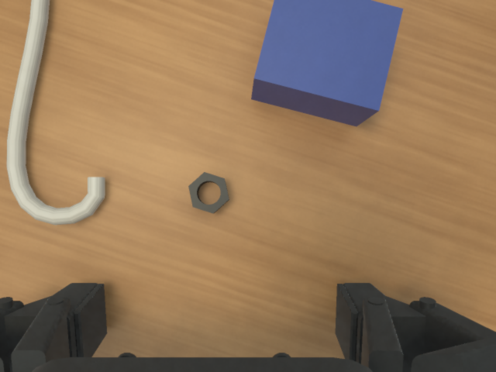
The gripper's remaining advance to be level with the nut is 8 mm.
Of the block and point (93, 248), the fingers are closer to point (93, 248).
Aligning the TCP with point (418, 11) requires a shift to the right.
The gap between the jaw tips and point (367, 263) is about 55 mm.
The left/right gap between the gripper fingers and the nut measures 8 mm left.
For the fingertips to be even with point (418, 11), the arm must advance 32 mm.
